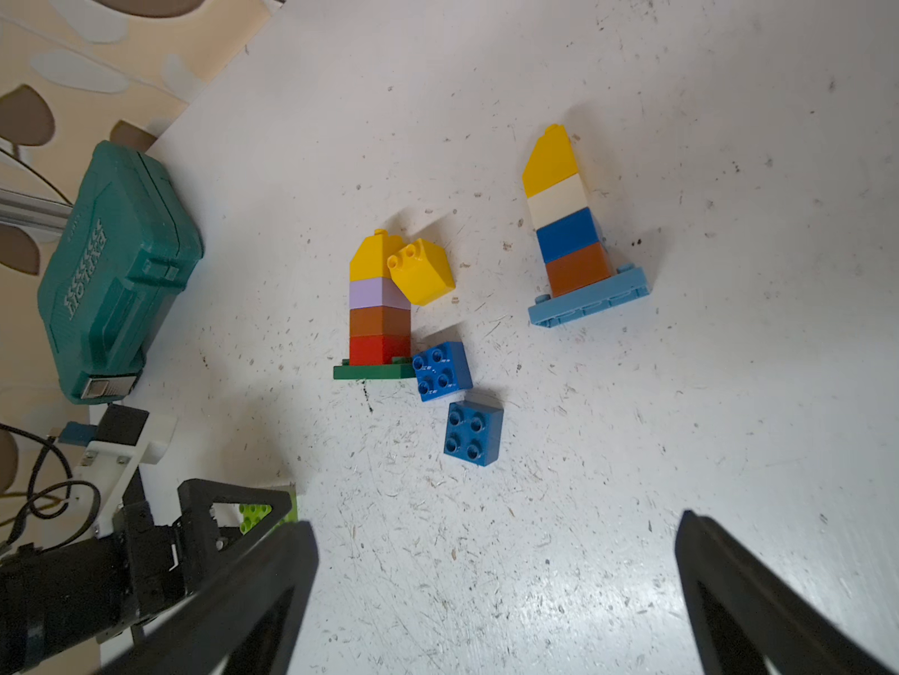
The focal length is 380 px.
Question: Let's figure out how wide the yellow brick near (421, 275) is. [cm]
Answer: 3.9

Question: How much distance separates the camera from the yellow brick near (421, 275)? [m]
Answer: 0.263

